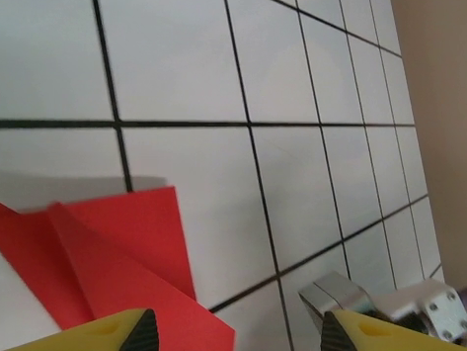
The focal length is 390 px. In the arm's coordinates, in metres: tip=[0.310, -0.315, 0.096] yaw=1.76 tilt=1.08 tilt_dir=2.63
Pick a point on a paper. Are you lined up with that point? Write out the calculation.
Paper: pixel (117, 262)
Going straight down, the gripper lands at: (64, 314)
Error right in the picture ~ 0.017 m
Error up in the picture ~ 0.020 m
Picture right, in the arm's axes = (cos(yaw), sin(yaw)) = (cos(1.76), sin(1.76)) = (-0.188, 0.982)
Picture up, in the arm's axes = (-sin(yaw), cos(yaw)) = (-0.982, -0.188)
Move = error right * picture right + error up * picture up = 0.017 * (-0.188, 0.982) + 0.020 * (-0.982, -0.188) = (-0.023, 0.013) m
Goal = tip + move = (0.310, -0.315) + (-0.023, 0.013) = (0.287, -0.302) m
Length of the move = sqrt((-0.023)**2 + 0.013**2) = 0.026 m
Lined up (within 0.02 m)? 0.026 >= 0.02, so no
